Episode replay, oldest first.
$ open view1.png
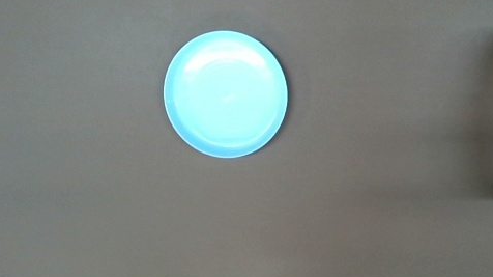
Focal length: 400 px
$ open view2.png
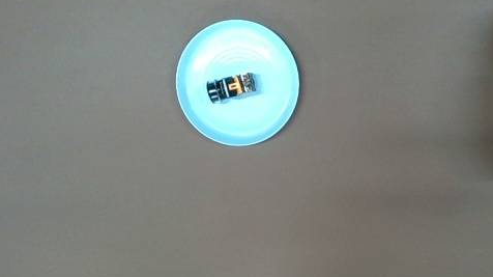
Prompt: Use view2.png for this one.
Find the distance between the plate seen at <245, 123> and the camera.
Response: About 24.5 inches

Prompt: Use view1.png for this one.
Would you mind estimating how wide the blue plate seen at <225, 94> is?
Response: About 7.4 inches

